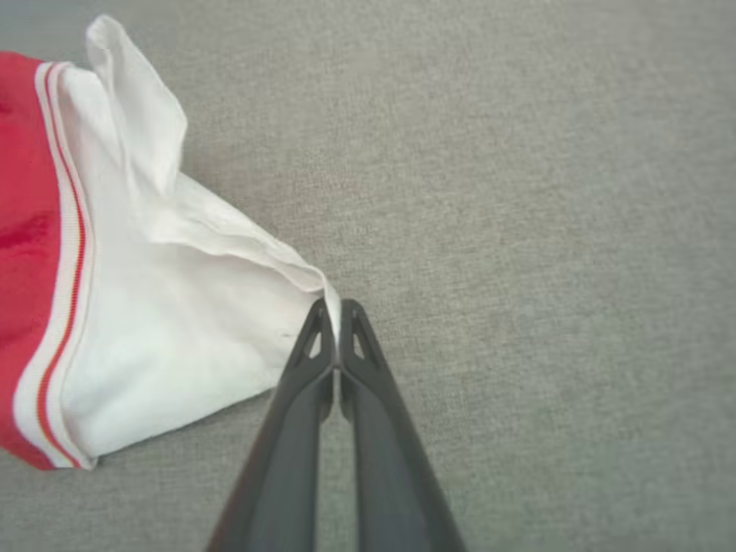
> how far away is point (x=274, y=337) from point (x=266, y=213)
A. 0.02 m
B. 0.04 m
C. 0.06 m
C
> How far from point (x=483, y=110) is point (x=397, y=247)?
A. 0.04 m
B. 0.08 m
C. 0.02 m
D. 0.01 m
B
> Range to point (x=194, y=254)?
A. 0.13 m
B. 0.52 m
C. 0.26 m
A
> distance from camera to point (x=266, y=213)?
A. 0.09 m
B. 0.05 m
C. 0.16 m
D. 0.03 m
C
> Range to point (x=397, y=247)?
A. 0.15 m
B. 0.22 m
A
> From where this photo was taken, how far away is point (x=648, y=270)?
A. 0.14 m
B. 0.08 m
A
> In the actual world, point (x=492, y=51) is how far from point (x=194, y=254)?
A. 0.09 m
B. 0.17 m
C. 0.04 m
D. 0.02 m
B
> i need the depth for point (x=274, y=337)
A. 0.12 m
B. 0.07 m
A
